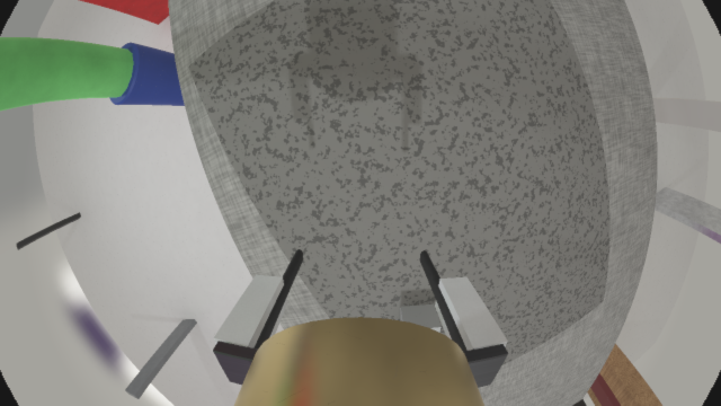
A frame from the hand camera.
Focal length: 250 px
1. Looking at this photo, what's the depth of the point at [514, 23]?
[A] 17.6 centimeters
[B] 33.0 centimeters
A
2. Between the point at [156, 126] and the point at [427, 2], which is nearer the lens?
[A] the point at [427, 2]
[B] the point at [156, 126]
A
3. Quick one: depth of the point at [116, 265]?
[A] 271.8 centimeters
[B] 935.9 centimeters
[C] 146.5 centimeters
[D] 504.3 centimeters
C
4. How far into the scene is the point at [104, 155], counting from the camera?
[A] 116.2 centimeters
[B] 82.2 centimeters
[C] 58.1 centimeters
A
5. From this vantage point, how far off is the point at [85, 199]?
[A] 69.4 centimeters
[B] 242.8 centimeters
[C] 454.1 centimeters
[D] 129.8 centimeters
D
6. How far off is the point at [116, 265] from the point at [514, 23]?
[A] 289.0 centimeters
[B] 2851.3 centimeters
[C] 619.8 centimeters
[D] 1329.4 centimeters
A
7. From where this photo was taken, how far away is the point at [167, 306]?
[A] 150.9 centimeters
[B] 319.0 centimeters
A
